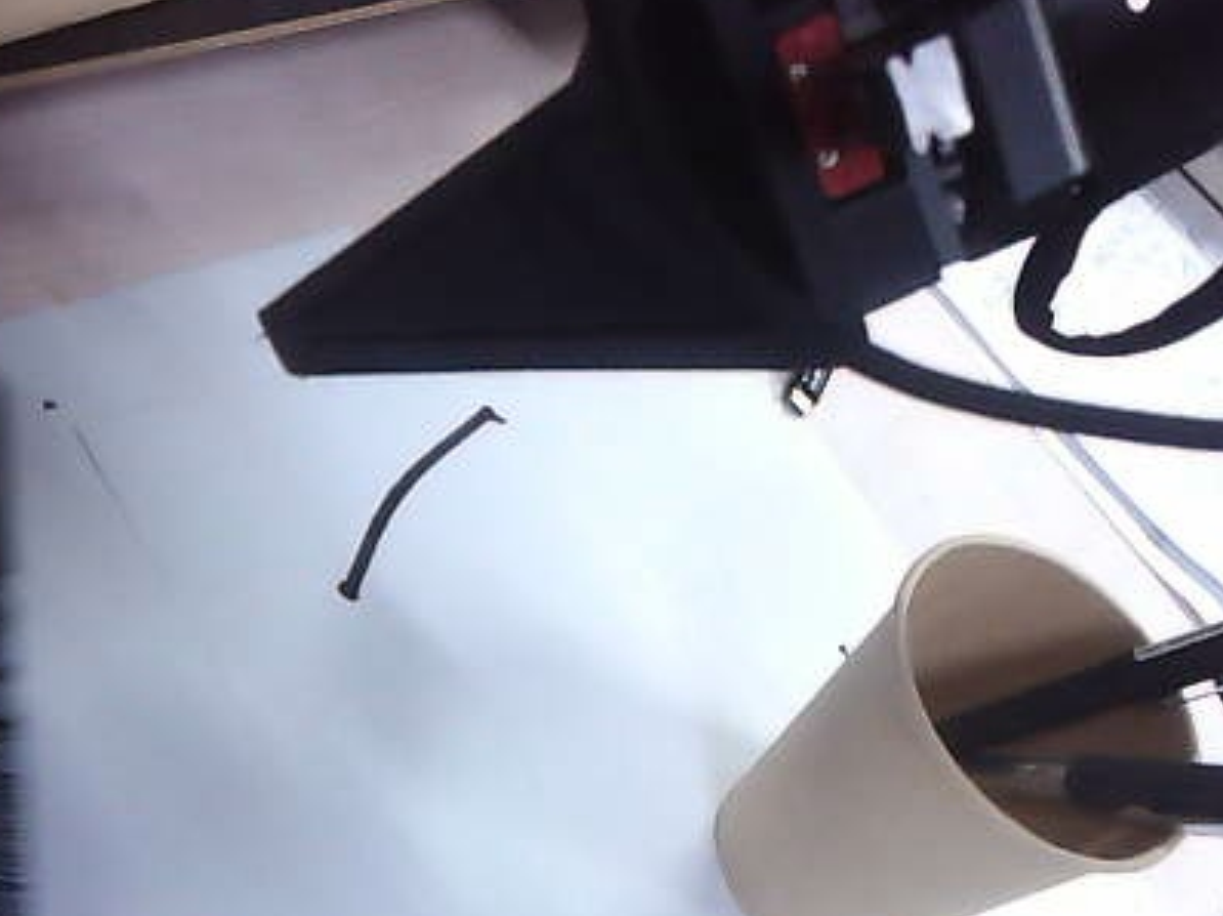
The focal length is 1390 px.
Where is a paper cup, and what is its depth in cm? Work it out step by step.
Location: (861, 840)
Edge pixels: (890, 613), (981, 910)
Size in the image = √((981 − 890)² + (910 − 613)²) = 311 px
True size ≈ 6.6 cm
Distance from the camera = focal length × true size ÷ size in the image = 1390 × 6.6 ÷ 311 = 29.5 cm
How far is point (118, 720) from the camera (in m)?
0.293
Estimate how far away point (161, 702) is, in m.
0.300
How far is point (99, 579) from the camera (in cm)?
30.8
